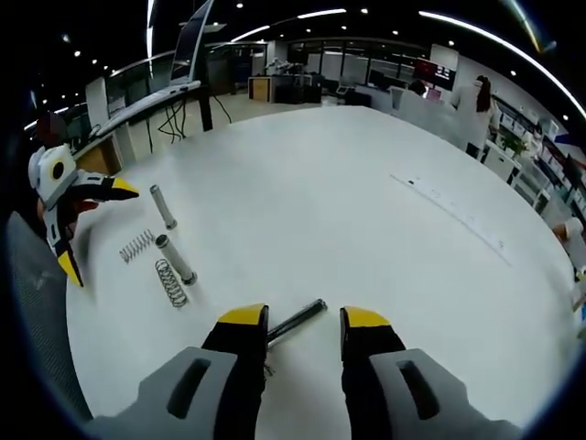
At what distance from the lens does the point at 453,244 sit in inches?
8.03

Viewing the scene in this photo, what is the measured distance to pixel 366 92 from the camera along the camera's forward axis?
3437 mm

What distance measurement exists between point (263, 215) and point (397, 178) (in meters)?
0.24

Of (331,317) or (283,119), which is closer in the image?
(331,317)

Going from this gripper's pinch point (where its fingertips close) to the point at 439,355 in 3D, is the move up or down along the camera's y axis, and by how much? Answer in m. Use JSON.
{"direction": "down", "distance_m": 0.056}

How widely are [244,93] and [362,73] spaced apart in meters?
3.41

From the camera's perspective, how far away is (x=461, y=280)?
0.537ft

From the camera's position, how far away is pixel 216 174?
289 millimetres

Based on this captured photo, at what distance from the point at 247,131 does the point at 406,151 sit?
408 mm

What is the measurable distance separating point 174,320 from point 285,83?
204.87 inches

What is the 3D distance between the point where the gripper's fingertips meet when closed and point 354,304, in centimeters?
5.1

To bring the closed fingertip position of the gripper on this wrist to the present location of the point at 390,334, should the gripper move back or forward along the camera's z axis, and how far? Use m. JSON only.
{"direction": "back", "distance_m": 0.050}

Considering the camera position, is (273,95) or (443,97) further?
(273,95)

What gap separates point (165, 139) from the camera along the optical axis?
227.4 centimetres

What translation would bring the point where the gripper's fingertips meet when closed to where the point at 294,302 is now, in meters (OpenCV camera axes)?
(-0.009, 0.004, 0.028)

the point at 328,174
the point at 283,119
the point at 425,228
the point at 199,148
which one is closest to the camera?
the point at 425,228

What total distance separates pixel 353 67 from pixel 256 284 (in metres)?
5.88

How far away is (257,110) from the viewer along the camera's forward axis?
3.56m

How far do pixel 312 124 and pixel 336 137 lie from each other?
4.47 inches

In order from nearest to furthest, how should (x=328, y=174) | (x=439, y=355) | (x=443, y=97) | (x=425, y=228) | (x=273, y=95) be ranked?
(x=439, y=355) → (x=425, y=228) → (x=328, y=174) → (x=443, y=97) → (x=273, y=95)

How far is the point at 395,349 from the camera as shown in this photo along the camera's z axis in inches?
2.53

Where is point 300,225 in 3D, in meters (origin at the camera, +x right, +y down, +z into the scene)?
(0.001, 0.001, 0.217)

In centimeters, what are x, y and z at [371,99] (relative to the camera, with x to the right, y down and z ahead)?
(156.2, -273.6, 342.8)

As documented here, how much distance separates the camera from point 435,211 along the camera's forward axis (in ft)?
0.82

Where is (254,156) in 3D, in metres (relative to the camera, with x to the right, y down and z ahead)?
(-0.085, -0.125, 0.336)

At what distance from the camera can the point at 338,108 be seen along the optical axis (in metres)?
0.70

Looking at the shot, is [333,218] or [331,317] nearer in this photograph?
[331,317]
